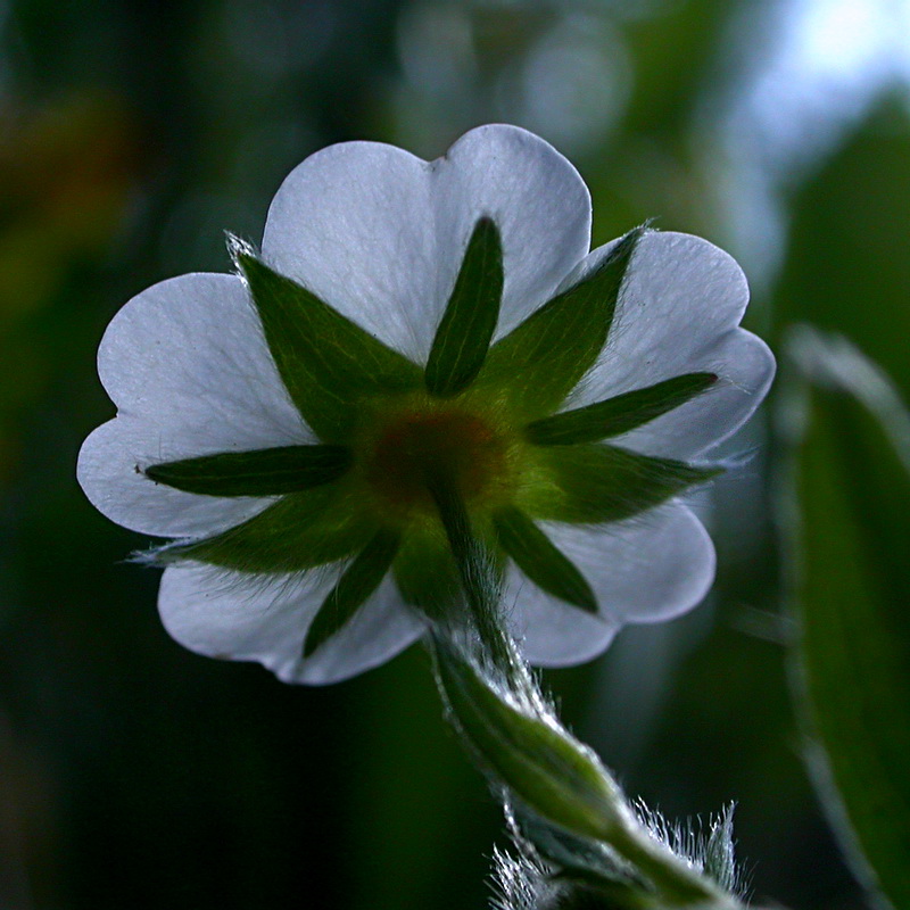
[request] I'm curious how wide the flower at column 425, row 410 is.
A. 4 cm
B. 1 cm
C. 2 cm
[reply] C. 2 cm
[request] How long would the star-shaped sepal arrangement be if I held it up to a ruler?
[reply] 2 cm
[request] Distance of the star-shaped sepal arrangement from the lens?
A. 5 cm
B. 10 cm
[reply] A. 5 cm
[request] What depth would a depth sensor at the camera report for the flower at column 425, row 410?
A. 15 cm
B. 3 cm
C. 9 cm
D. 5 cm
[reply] D. 5 cm
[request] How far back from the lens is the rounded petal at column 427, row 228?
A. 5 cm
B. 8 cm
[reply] A. 5 cm
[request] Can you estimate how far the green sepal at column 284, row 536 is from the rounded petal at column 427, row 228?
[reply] 1 cm
